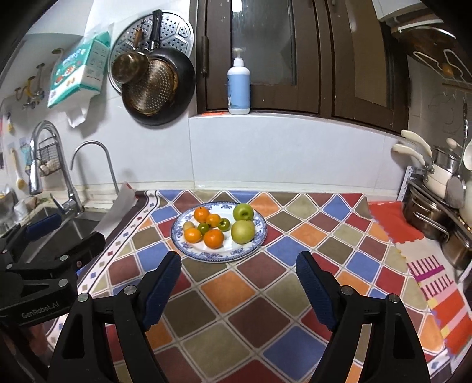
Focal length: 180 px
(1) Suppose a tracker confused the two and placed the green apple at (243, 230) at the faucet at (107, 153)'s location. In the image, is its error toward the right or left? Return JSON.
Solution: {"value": "left"}
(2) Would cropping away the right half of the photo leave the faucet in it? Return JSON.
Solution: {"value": "yes"}
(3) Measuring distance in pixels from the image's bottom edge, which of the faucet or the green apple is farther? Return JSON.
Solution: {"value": "the faucet"}
